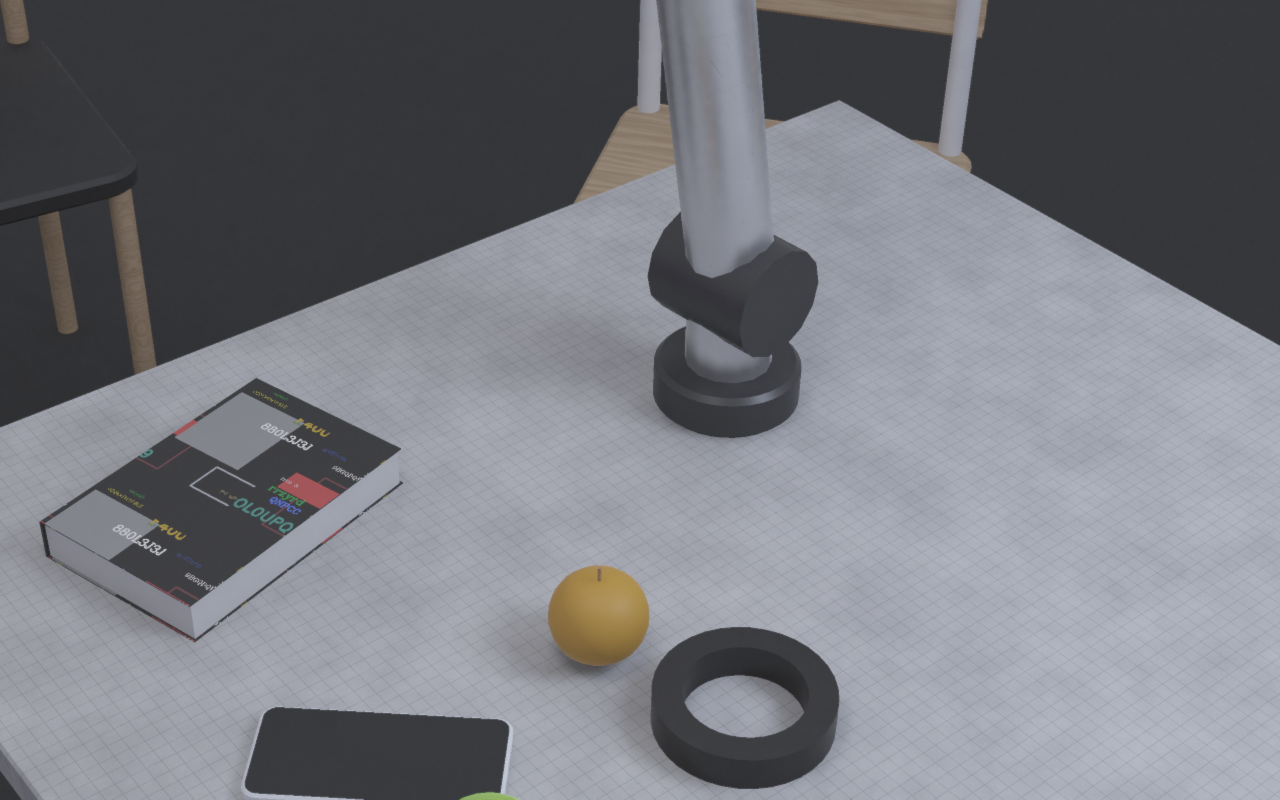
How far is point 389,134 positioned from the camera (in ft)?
11.256

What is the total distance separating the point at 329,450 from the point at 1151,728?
1.857ft

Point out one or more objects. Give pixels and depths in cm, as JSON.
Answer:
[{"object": "book", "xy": [222, 507], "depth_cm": 133.5}]

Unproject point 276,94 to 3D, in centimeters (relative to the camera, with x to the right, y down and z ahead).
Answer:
(-62.9, -52.9, 353.4)

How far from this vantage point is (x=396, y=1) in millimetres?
3838

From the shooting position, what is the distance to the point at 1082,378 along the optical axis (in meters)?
1.528

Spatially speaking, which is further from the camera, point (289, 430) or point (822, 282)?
point (822, 282)

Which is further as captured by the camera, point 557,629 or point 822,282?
point 822,282

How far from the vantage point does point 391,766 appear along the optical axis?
1186mm

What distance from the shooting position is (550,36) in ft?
12.262

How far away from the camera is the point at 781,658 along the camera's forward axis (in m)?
1.245

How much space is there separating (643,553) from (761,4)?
124.4 cm

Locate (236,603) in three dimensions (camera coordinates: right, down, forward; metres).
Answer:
(-0.257, 0.130, 1.300)

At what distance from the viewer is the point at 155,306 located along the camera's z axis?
3002 mm

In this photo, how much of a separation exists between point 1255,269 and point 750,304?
1982mm

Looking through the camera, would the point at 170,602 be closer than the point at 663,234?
Yes

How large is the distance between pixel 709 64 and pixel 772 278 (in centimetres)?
17.9

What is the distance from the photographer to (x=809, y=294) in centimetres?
143.5
